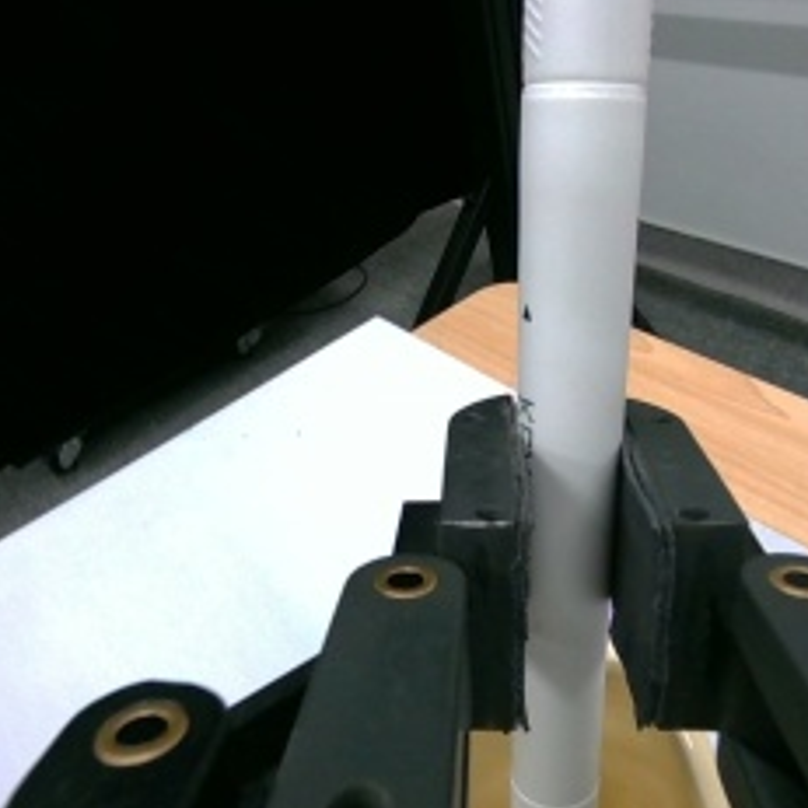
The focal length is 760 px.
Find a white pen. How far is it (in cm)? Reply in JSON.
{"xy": [578, 344], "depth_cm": 8.4}
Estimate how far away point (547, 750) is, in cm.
9.9
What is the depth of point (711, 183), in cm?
142.7
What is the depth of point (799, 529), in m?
0.311
